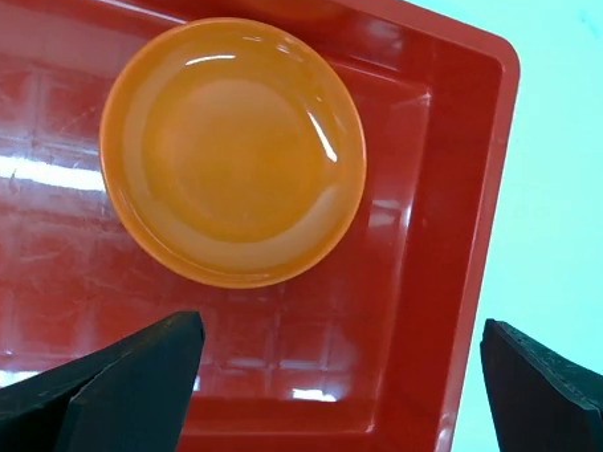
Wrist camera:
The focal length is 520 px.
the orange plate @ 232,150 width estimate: 5.7 in.
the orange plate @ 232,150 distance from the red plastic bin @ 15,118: 4.5 in.
